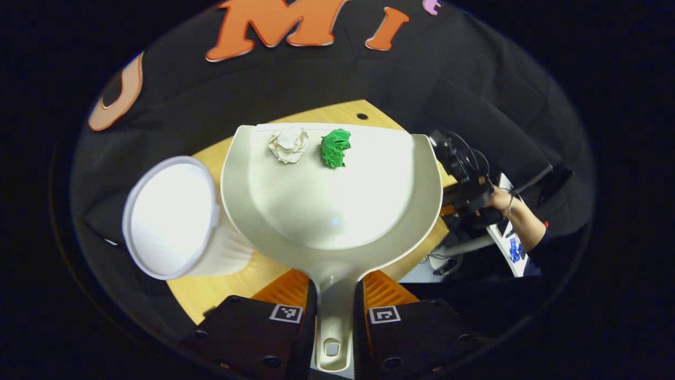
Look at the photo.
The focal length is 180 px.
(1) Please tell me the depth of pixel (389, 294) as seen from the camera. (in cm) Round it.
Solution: 8 centimetres
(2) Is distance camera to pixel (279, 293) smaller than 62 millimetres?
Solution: No
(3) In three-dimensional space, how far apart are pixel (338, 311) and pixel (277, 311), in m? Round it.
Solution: 0.05 metres
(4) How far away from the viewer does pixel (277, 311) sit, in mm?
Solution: 59 millimetres
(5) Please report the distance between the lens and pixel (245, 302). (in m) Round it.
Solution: 0.06 metres
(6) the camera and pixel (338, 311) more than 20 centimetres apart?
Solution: No
